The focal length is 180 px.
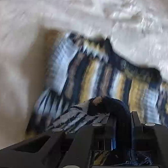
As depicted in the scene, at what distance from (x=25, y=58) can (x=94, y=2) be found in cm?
33.4

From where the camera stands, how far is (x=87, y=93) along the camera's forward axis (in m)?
0.322

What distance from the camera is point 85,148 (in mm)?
78

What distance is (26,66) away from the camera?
297 millimetres

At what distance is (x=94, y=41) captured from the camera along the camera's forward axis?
15.93 inches

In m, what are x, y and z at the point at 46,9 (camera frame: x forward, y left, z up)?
(0.392, 0.094, 0.168)

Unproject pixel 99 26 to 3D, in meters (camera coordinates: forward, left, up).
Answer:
(0.469, -0.037, 0.154)

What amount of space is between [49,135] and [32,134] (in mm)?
164

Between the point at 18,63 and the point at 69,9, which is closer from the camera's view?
the point at 18,63

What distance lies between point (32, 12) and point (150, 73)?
331mm

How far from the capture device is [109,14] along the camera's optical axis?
0.533m

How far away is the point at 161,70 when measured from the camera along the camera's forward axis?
0.508 metres

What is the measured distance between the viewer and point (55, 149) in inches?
3.25

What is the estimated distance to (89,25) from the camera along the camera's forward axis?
17.53 inches

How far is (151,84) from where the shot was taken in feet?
1.416

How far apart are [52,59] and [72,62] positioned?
46 millimetres

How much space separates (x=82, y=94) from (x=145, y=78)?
19.8 cm

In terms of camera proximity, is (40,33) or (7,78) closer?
(7,78)

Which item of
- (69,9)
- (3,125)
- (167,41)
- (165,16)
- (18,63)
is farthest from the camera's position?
(165,16)

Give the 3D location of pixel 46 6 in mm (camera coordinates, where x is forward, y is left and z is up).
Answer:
(400, 97, 180)

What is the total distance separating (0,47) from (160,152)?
297 millimetres

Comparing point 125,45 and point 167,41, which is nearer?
point 125,45

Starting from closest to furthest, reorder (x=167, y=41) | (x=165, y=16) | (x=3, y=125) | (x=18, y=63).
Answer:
(x=3, y=125)
(x=18, y=63)
(x=167, y=41)
(x=165, y=16)
